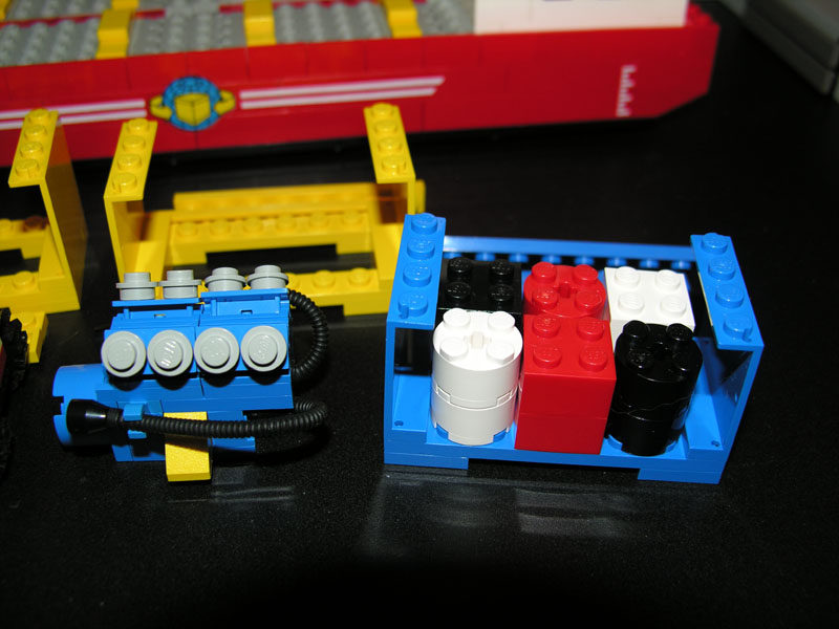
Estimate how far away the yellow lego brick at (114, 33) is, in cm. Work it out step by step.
Endpoints: (116, 8), (110, 58)
True size ≈ 1.5 cm
Apparent size = √((116 - 110)² + (58 - 8)²) = 50 px
Focal length ≈ 900 px
Depth = focal length × true size / apparent size = 900 × 1.5 / 50 = 27.0 cm
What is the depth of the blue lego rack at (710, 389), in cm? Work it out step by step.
Endpoints: (384, 346), (763, 346)
True size ≈ 7.3 cm
Apparent size = 763 - 384 = 379 px
Depth = focal length × true size / apparent size = 900 × 7.3 / 379 = 17.3 cm
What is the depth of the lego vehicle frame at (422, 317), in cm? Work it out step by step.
Endpoints: (385, 347), (763, 347)
True size ≈ 7.3 cm
Apparent size = 763 - 385 = 378 px
Depth = focal length × true size / apparent size = 900 × 7.3 / 378 = 17.4 cm
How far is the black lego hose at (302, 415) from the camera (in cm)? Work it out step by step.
Endpoints: (69, 433), (319, 308)
True size ≈ 5.1 cm
Apparent size = √((319 - 69)² + (433 - 308)²) = 280 px
Depth = focal length × true size / apparent size = 900 × 5.1 / 280 = 16.4 cm
